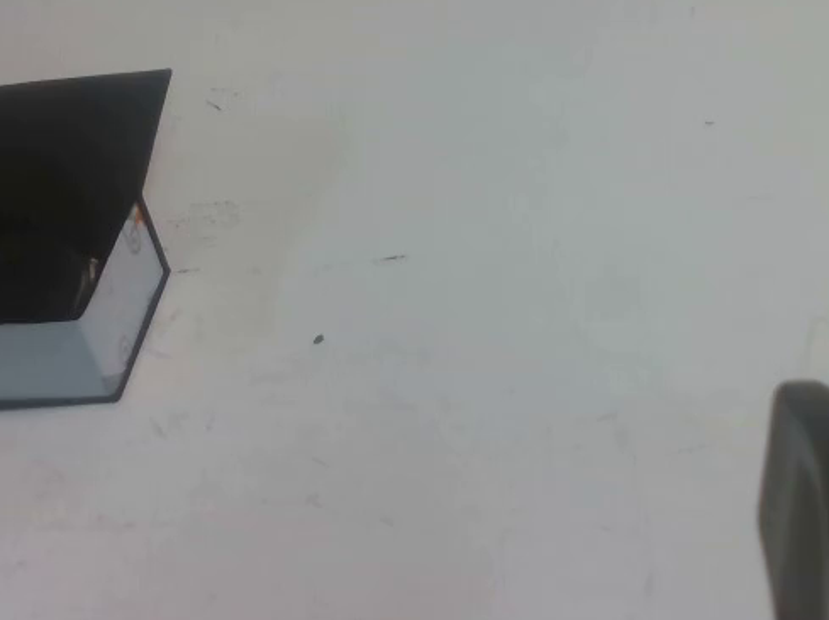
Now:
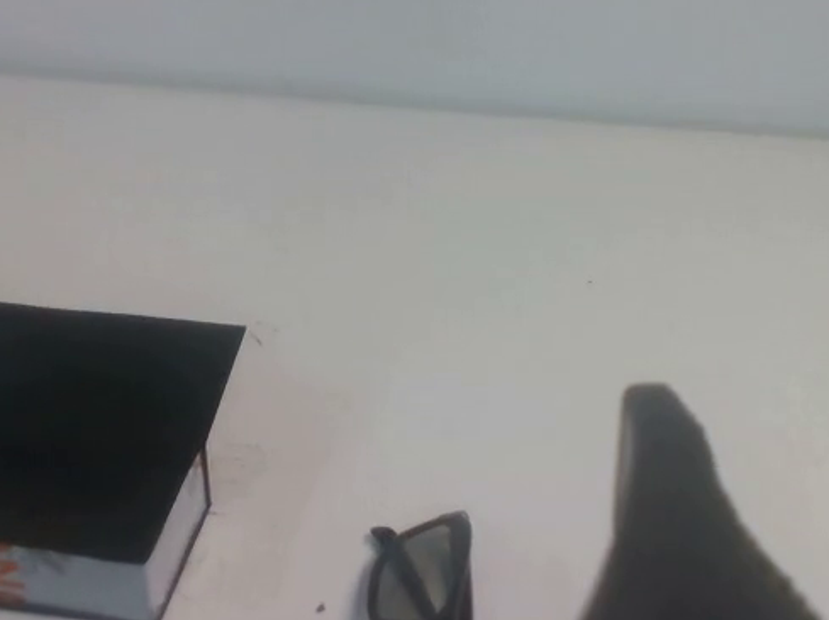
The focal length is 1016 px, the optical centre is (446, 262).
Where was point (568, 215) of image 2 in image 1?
out of view
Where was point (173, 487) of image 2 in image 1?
[106, 240]
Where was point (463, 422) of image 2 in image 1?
[462, 143]
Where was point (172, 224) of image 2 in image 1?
[104, 15]
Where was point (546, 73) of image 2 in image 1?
out of view
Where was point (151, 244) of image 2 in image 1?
[83, 37]
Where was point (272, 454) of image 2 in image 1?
[240, 212]
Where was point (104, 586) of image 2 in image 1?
[42, 360]
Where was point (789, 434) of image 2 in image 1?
out of view
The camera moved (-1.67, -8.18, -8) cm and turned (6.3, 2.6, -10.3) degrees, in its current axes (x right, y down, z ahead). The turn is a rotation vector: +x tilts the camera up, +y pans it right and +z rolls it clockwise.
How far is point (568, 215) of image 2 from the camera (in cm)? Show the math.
Match in image 1: out of view, so can't triangulate
Depth: about 67.5 cm
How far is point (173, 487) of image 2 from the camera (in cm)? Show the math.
Match in image 1: (106, 240)
Lens distortion: small
Corrected for the turn = (106, 240) rotated by (-6.3, -2.6, 10.3) degrees = (54, 286)
Disparity in y = 286 - 487 = -201 px
Pixels from centre = 286 - 262 = 24 px
Depth = (focal length * move down - pixels from centre * move ahead) / disparity = (1016 * (-8.18) - 24 * (-8)) / (-201) = (-8310.88 - (-192)) / (-201) = -8118.88 / (-201) = 40.4 cm
